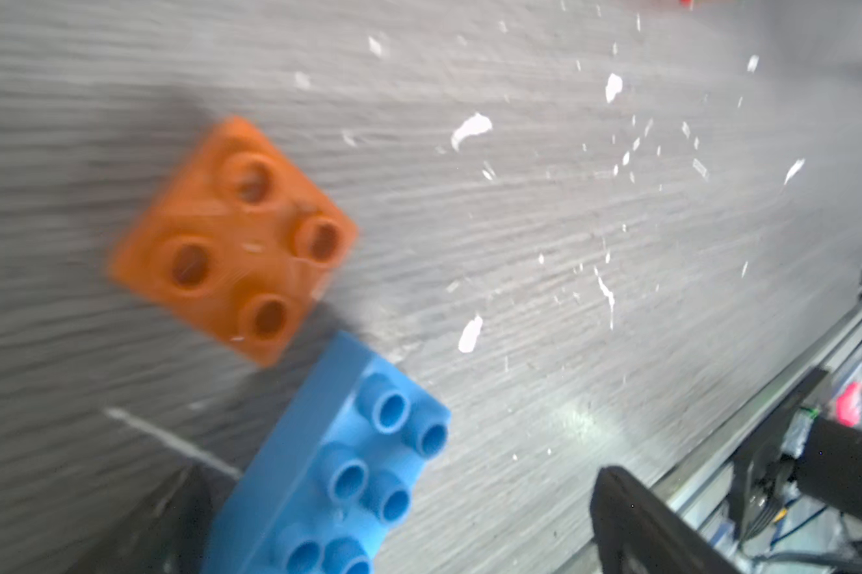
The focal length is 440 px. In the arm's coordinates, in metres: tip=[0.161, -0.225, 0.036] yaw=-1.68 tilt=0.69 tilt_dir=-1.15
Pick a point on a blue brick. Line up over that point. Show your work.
Blue brick: pixel (316, 504)
Where the gripper would land: (389, 493)
Offset right in the image ≈ -0.015 m
Offset up in the image ≈ 0.001 m
Image right, in the arm's axes = (cos(yaw), sin(yaw)) = (cos(-1.68), sin(-1.68)) = (-0.109, -0.994)
Image up, in the arm's axes = (-sin(yaw), cos(yaw)) = (0.994, -0.109)
Move = offset right × image right + offset up × image up = -0.015 × (-0.109, -0.994) + 0.001 × (0.994, -0.109) = (0.003, 0.015) m
Target = tip + move = (0.161, -0.225) + (0.003, 0.015) = (0.164, -0.210) m
Distance to move = √(0.003² + 0.015²) = 0.015 m
Lined up before moving (within 0.02 m)? 0.015 < 0.02, so yes
